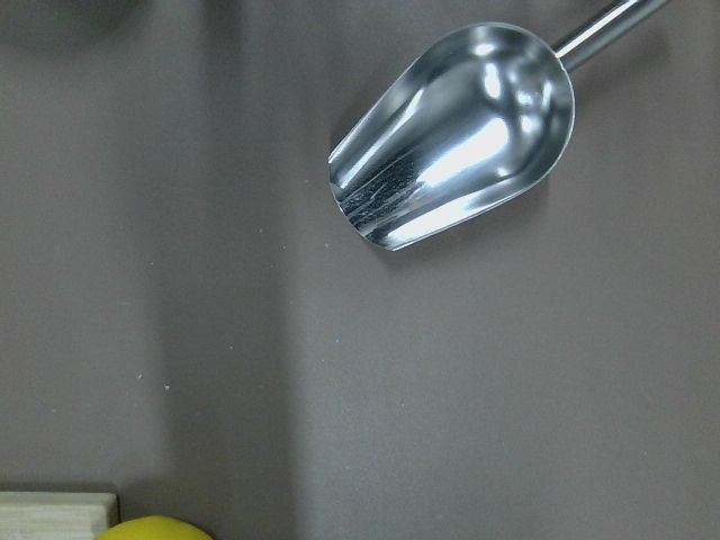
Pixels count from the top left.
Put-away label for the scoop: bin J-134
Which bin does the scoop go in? J-134
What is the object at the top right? a metal scoop
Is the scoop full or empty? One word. empty
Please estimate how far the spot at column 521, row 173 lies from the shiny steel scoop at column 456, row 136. About 4.5 cm.
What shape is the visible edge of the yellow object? rounded, like an arc
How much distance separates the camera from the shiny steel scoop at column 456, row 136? The depth is 31.3 cm.
